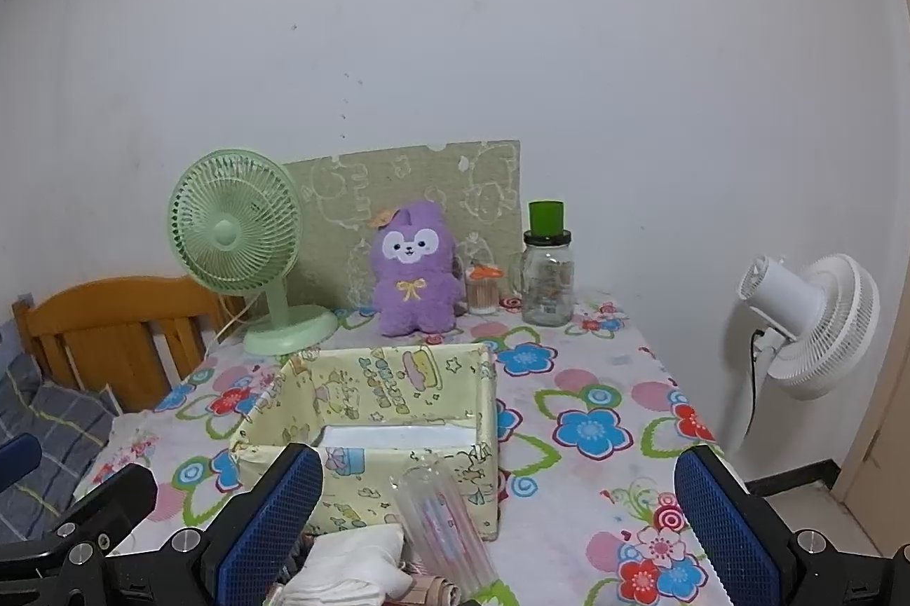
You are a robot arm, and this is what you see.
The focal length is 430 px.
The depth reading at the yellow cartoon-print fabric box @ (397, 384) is 40.9 cm.
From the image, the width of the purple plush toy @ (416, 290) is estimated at 12.7 cm.
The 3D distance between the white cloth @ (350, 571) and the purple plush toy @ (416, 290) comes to 46.9 cm.
